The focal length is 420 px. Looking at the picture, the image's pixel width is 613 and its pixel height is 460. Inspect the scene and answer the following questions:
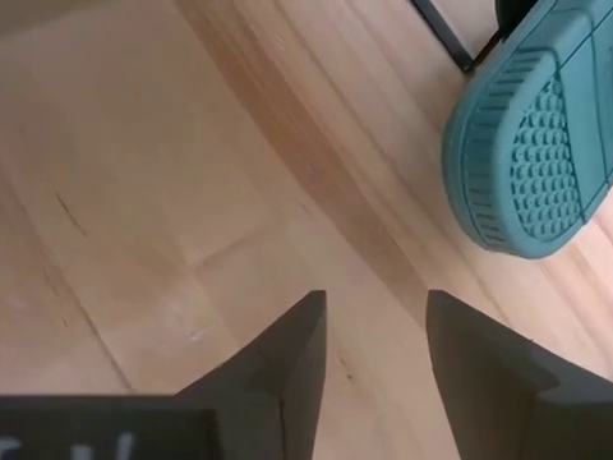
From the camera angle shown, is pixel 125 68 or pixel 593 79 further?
pixel 125 68

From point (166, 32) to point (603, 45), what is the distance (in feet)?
0.66

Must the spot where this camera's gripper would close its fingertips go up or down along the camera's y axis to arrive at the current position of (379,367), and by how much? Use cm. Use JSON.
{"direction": "down", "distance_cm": 4.6}

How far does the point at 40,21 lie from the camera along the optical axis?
0.702 ft

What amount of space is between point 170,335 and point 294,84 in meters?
0.14

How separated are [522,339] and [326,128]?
166 millimetres

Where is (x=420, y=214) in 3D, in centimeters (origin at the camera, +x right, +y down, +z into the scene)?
(6.1, -0.8, 21.4)

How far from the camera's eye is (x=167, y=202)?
19.9cm

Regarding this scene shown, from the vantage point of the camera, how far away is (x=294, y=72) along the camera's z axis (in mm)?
225

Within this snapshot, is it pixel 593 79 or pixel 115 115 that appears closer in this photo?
pixel 593 79

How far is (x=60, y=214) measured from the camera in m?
0.19

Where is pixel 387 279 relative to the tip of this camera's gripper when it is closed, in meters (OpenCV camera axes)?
(0.020, 0.005, 0.095)

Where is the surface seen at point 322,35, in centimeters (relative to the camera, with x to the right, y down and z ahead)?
(1.0, -11.0, 23.3)

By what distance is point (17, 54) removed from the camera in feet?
0.68

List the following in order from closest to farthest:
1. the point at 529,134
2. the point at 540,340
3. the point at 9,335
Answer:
the point at 529,134
the point at 9,335
the point at 540,340

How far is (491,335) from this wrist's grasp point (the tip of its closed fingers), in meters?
0.04

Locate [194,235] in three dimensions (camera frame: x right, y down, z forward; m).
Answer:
(-0.051, 0.003, 0.197)

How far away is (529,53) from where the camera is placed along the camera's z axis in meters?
0.13

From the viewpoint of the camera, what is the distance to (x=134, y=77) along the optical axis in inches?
8.38

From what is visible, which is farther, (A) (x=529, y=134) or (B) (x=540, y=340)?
(B) (x=540, y=340)

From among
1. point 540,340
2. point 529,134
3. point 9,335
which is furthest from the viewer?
point 540,340

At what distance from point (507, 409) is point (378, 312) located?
0.444ft

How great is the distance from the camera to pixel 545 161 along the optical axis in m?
0.14

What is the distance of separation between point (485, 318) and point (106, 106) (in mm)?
198

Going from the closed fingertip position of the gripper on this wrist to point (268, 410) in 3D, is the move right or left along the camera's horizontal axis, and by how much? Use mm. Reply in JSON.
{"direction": "left", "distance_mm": 25}

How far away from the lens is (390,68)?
0.23 meters
